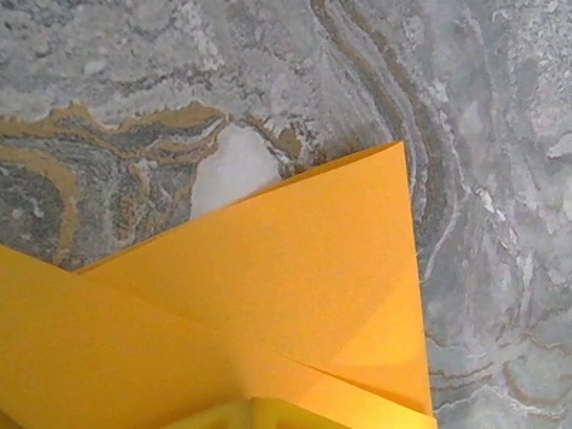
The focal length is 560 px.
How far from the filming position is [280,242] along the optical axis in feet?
0.311

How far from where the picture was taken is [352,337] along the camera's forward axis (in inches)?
4.30

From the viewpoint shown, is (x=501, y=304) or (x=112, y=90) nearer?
(x=112, y=90)

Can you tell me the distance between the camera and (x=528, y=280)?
16.2cm

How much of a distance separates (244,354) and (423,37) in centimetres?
7.5

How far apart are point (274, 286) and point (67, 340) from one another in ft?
0.118

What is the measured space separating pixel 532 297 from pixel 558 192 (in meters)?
0.032

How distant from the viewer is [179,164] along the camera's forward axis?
8.1 cm

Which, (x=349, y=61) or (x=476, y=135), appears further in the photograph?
(x=476, y=135)

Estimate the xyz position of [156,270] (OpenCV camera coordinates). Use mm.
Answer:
(-19, 8, 80)

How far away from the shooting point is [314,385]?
4.03 inches

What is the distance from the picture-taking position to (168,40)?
7.8cm

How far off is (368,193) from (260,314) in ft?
0.104

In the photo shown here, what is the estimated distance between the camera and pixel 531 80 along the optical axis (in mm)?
152

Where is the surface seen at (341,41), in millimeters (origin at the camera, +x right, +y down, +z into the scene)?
(10, -31, 102)

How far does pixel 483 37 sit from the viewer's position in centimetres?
13.4

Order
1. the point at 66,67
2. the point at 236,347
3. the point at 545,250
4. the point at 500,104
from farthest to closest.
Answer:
the point at 545,250 > the point at 500,104 > the point at 236,347 > the point at 66,67

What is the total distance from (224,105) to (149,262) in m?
0.027

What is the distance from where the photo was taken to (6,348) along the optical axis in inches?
2.58

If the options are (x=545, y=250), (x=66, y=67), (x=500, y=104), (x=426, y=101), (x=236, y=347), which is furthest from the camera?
(x=545, y=250)

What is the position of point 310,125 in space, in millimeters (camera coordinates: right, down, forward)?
(4, -16, 99)

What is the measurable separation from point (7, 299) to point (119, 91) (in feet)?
0.101

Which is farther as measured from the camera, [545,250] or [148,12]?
[545,250]
